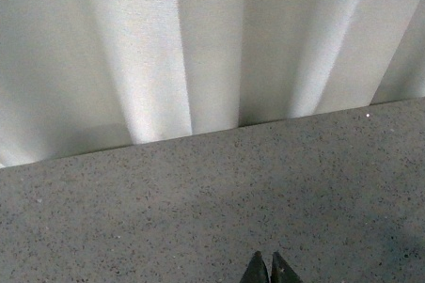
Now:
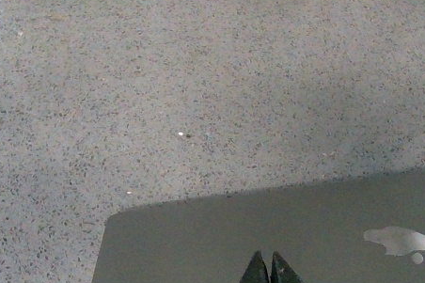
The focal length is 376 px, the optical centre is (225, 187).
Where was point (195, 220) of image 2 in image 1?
out of view
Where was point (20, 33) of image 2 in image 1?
[39, 200]
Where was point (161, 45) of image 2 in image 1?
[168, 191]
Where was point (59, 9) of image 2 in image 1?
[73, 169]
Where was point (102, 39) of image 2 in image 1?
[114, 193]
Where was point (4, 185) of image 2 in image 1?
out of view
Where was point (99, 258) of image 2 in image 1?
out of view
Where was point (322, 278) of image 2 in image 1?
out of view
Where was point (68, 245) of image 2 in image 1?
out of view
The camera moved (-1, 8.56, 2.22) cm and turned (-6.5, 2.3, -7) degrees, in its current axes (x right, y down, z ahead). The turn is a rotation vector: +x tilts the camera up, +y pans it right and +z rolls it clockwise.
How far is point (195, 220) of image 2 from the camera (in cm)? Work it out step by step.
In image 1: out of view, so can't triangulate
Estimated depth ~ 26.8 cm
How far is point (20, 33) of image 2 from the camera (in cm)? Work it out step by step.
In image 1: (39, 200)
Lens distortion: small
Without the rotation = (39, 200) rotated by (6.5, -2.3, 7) degrees = (21, 133)
Parallax in y = 133 - 33 = 100 px
Pixels from centre = 133 - 187 = -54 px
Depth = (focal length * move down - pixels from centre * move ahead) / parallax = (376 * 8.56 - (-54) * 2.22) / 100 = (3218.56 - (-119.88)) / 100 = 3338.44 / 100 = 33.4 cm
